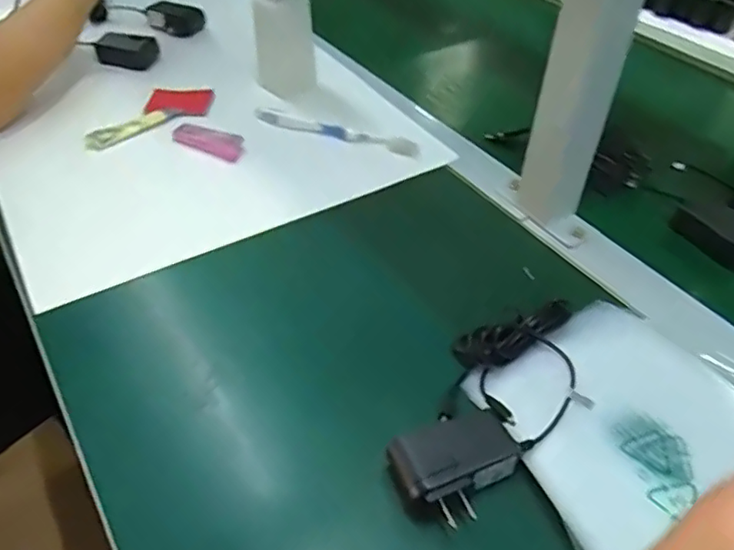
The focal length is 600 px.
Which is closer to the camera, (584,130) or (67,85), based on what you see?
(584,130)

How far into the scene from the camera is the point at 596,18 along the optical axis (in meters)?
0.446

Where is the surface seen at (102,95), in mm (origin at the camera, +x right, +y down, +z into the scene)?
(-328, -222, 748)

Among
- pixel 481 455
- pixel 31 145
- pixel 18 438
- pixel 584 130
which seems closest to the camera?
pixel 481 455

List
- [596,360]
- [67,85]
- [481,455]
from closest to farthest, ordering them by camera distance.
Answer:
[481,455], [596,360], [67,85]

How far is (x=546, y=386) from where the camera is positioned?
0.410m

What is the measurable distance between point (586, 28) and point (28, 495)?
0.853m

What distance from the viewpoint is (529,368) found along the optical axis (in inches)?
16.84

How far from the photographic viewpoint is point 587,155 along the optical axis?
0.517m

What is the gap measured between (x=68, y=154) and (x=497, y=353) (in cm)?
47.0

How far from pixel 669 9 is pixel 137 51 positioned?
773mm

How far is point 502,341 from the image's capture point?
1.451ft

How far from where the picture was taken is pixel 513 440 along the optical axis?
37.3cm

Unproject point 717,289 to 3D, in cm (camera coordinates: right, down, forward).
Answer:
(33.5, 1.4, 57.7)

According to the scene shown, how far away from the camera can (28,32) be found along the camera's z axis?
0.678 metres

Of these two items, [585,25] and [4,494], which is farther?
[4,494]

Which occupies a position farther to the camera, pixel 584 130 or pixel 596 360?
pixel 584 130

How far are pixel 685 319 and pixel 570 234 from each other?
12.6cm

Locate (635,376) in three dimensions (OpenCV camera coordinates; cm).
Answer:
(18.5, 7.0, 41.7)

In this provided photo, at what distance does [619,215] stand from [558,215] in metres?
0.105

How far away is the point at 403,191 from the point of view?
1.885 ft

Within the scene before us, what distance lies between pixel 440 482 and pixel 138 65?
0.673m

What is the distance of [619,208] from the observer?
0.614m
